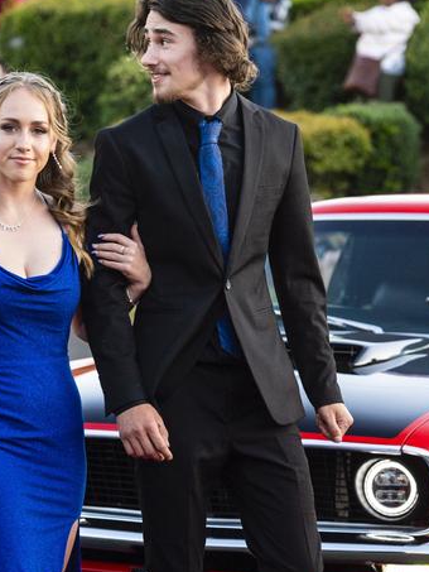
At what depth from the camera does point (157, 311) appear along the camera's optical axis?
5.11m

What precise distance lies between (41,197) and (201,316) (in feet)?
2.02

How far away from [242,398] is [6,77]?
1.07 meters

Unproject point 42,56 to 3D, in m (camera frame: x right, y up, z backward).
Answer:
(-2.11, 2.81, -24.94)

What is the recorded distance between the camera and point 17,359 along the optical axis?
5.14 meters

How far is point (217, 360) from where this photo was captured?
509cm

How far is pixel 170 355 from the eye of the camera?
5028mm

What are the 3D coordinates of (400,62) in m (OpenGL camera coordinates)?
(2.02, 2.42, -22.09)

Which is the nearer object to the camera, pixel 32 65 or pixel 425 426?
pixel 425 426

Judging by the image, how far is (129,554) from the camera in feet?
21.2

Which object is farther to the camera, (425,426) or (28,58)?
(28,58)

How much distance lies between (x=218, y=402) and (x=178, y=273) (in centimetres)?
34

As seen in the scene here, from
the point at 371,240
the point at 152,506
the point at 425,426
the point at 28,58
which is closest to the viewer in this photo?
the point at 152,506

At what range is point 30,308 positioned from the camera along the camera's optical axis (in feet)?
16.9

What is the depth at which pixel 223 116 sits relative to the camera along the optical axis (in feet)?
17.1

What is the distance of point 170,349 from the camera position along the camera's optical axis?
16.5 feet

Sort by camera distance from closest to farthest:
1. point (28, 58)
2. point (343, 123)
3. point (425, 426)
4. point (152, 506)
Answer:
point (152, 506) → point (425, 426) → point (343, 123) → point (28, 58)

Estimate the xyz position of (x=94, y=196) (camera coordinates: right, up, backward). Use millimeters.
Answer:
(-310, 231, -5227)

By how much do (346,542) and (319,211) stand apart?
7.60 ft

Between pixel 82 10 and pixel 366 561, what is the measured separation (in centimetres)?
1917

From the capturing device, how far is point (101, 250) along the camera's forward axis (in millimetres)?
5090

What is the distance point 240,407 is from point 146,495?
33 centimetres

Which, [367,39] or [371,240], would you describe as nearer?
[371,240]
